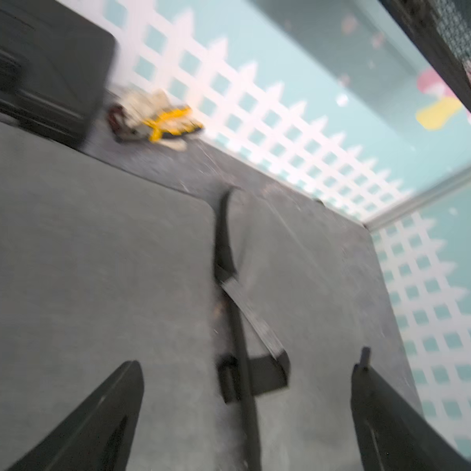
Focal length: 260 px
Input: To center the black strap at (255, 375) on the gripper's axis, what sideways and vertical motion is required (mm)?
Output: right 16, down 208
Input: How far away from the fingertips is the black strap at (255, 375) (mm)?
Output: 258
